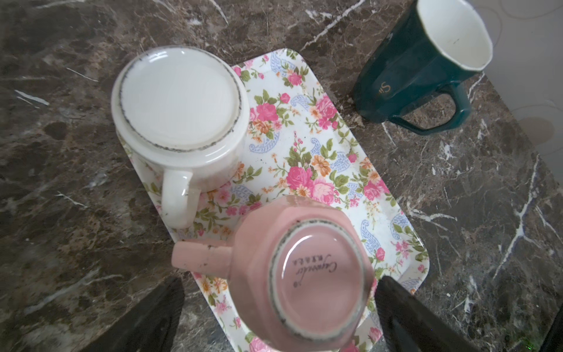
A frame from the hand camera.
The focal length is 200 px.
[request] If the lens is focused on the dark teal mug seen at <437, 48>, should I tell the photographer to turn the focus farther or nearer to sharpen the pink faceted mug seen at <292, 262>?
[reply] nearer
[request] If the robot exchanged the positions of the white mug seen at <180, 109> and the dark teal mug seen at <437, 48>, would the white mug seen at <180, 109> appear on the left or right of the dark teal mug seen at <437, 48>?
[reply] right
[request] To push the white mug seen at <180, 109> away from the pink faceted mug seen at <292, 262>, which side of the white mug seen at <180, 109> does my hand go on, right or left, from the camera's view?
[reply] right
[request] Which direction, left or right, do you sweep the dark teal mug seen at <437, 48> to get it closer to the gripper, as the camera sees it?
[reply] left
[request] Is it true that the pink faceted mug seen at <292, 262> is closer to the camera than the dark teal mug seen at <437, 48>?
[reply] yes
